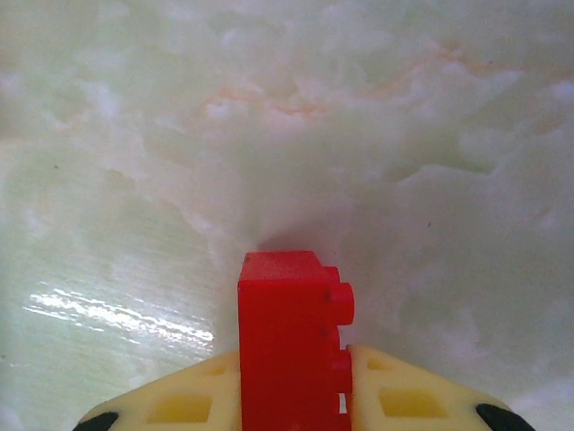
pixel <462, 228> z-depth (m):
0.11
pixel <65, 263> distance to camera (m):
0.11
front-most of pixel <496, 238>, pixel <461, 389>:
pixel <461, 389>
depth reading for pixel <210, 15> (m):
0.10
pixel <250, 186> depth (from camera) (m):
0.11
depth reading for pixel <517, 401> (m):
0.11
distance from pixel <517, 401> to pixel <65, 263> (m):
0.14
